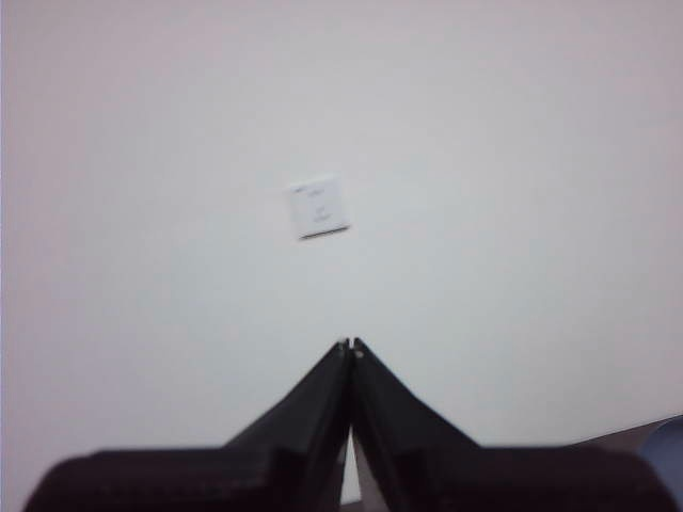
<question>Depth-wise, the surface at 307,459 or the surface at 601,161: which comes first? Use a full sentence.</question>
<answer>In the depth comparison of the surface at 307,459 and the surface at 601,161, the closer one is the surface at 307,459.</answer>
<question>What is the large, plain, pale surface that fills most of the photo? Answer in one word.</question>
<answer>Wall</answer>
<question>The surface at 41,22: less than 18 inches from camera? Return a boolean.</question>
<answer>False</answer>
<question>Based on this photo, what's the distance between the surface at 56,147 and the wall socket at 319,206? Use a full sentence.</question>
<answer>The actual distance between the surface at 56,147 and the wall socket at 319,206 is close to 19 inches.</answer>
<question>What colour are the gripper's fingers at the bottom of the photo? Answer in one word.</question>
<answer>Black</answer>
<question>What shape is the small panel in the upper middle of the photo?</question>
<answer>It is roughly square.</answer>
